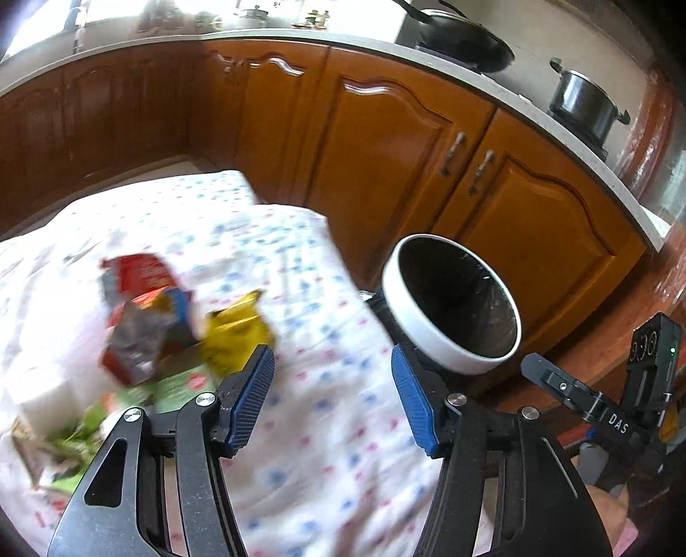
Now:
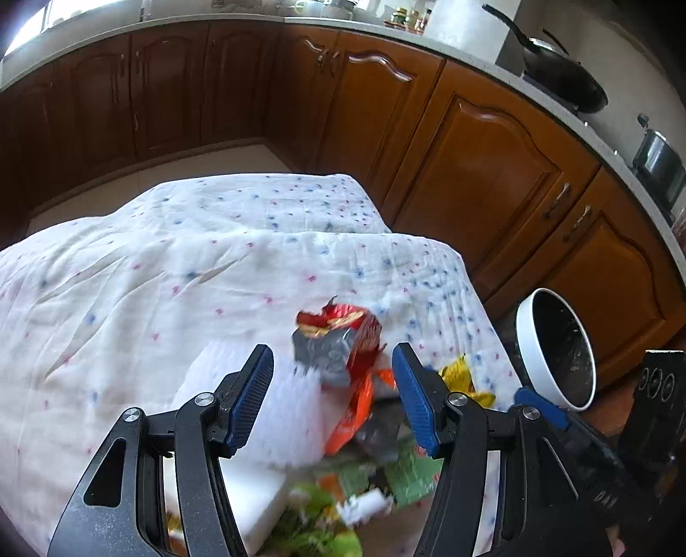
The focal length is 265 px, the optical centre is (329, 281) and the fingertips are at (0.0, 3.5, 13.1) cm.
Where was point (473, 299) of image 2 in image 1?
[320, 251]
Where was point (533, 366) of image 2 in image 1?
[405, 315]
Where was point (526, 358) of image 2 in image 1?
[395, 307]
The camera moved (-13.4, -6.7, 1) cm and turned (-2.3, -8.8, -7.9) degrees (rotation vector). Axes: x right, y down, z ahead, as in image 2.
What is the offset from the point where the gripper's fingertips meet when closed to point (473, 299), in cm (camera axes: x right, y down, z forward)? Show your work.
Same point in image 1: (320, 251)
Lens distortion: too large to triangulate
Estimated depth: about 28.8 cm
Right of the camera: about 17.5 cm
Down from the camera: about 2.2 cm
From the fingertips = (right, down, depth) - fingertips = (17.5, 2.2, 28.8) - (0.0, 3.5, 13.1) = (17.5, -1.3, 15.7) cm
Is that point where the fingertips would close? no
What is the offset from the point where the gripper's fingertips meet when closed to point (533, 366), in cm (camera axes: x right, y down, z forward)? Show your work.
Same point in image 1: (405, 315)
Lens distortion: too large to triangulate
Estimated depth: about 23.2 cm
Right of the camera: about 24.1 cm
Down from the camera: about 10.0 cm
From the fingertips = (right, down, depth) - fingertips = (24.1, 10.0, 23.2) - (0.0, 3.5, 13.1) = (24.1, 6.5, 10.1) cm
Is that point where the fingertips would close? no
